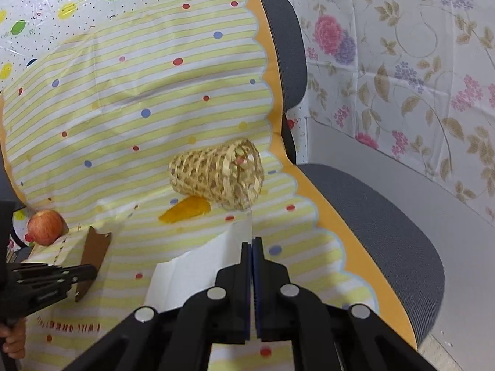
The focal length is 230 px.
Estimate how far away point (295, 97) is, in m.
0.365
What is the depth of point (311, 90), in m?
0.620
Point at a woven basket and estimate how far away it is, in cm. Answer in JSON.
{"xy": [219, 173], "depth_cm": 28.0}
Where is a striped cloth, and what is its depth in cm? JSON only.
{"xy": [145, 93], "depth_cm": 30.7}
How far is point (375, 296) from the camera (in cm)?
16.7
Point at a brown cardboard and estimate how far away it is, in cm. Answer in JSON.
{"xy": [96, 247], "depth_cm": 28.1}
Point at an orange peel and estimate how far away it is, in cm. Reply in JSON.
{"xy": [186, 210], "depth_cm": 33.2}
